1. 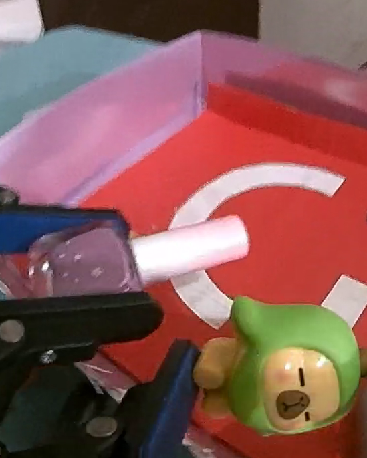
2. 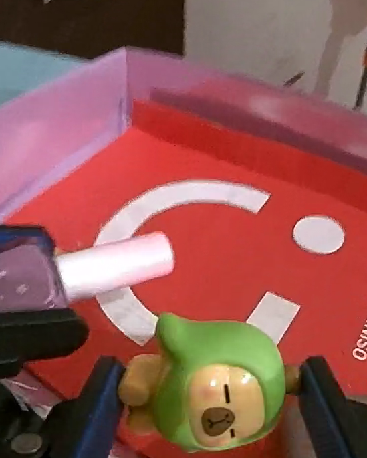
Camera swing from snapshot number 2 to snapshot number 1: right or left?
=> left
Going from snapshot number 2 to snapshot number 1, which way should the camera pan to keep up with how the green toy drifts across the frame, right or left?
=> right
